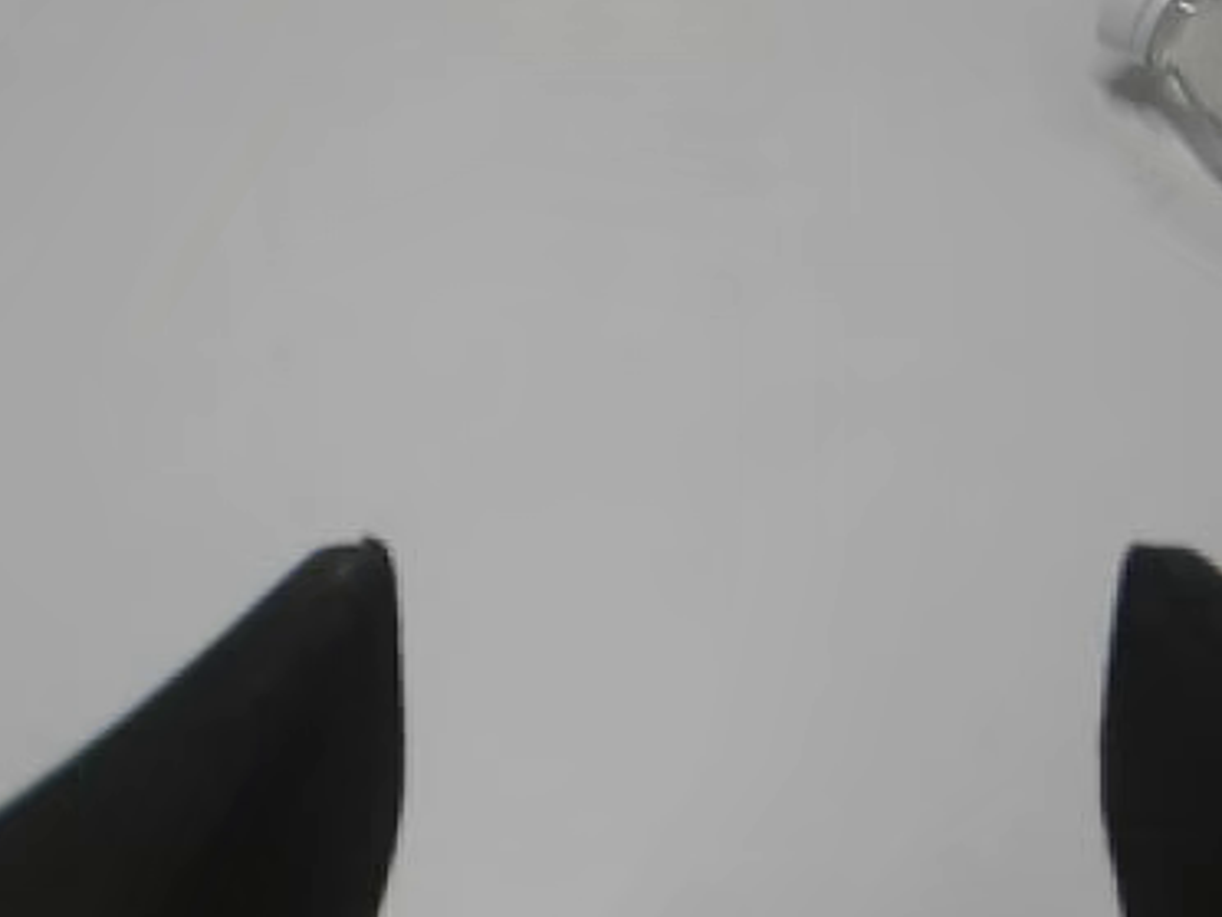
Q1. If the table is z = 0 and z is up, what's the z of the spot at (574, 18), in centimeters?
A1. Roughly 0.0 centimeters

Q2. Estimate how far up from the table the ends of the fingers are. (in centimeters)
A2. Roughly 24.1 centimeters

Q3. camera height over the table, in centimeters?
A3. Roughly 35.3 centimeters

